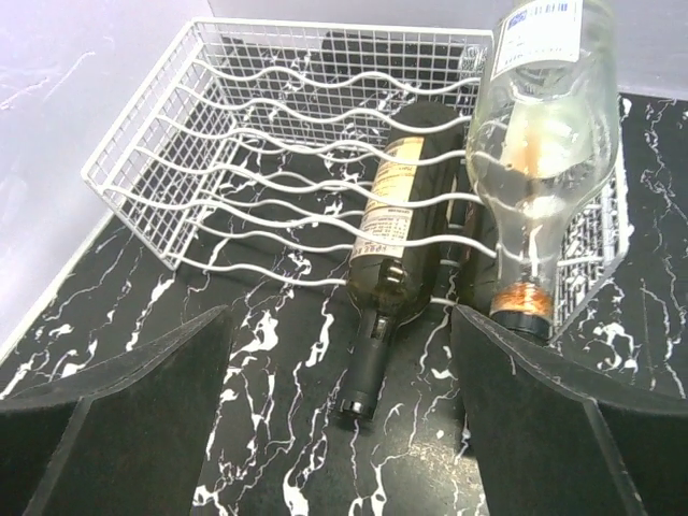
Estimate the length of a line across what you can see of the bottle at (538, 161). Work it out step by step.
Physical span ≈ 8.7 cm
Edges: (467, 144), (608, 178)
Span in pixels = sqrt((608 - 467)^2 + (178 - 144)^2) = 145 px
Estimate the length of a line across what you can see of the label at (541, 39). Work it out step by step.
Physical span ≈ 5.2 cm
Edges: (500, 39), (579, 39)
Span in pixels = 579 - 500 = 79 px
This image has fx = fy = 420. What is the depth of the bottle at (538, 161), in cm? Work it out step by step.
Depth = focal length * physical span / span in pixels = 420 * 8.7 / 145 = 25.2 cm
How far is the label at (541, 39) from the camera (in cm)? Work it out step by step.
Depth = focal length * physical span / span in pixels = 420 * 5.2 / 79 = 27.6 cm
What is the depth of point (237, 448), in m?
0.341
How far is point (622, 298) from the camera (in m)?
0.371
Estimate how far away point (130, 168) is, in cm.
53.6
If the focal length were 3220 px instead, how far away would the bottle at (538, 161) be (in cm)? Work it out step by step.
Depth = focal length * physical span / span in pixels = 3220 * 8.7 / 145 = 193.2 cm
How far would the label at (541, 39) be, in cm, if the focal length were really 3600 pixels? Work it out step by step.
Depth = focal length * physical span / span in pixels = 3600 * 5.2 / 79 = 237.0 cm
